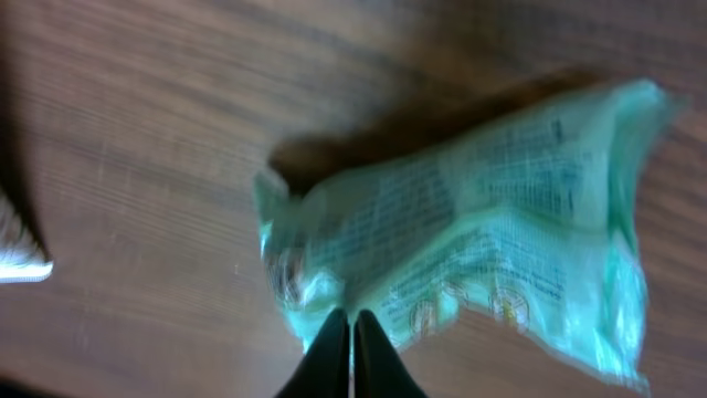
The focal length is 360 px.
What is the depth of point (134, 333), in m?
0.215
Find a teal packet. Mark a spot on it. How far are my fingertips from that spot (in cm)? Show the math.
Where the fingertips would meet: at (349, 329), depth: about 9.5 cm
Teal packet: at (482, 226), depth: about 9.4 cm
Forward = object depth - fingertip depth = 9.4 - 9.5 = -0.1 cm
Right of the fingertips: about 3.5 cm
Down from the fingertips: about -2.7 cm
Distance = sqrt(forward^2 + right^2 + down^2) = sqrt((-0.1)^2 + 3.5^2 + (-2.7)^2) = 4.4 cm
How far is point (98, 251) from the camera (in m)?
0.172
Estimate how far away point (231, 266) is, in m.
0.161
